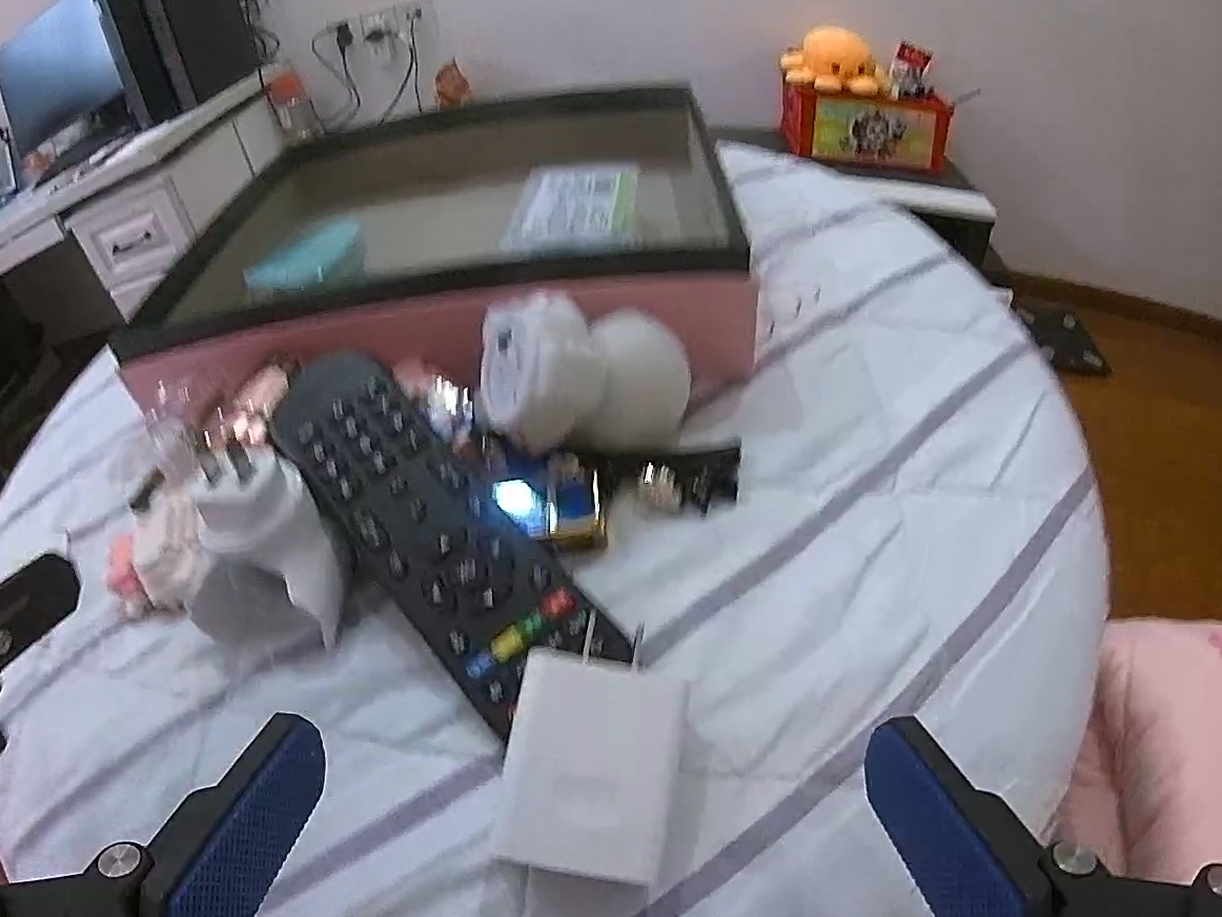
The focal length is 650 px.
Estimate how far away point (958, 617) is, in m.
0.17
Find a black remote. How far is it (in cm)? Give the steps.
Pixel: (471, 581)
Edges: (384, 587), (492, 492)
Apparent size = sqrt((492 - 384)**2 + (587 - 492)**2) = 144 px
Physical size ~ 4.2 cm
Depth = focal length * physical size / apparent size = 650 * 4.2 / 144 = 19.0 cm
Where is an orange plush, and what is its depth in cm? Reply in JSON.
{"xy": [833, 58], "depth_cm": 89.9}
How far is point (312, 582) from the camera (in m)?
0.18
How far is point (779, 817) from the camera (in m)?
0.15
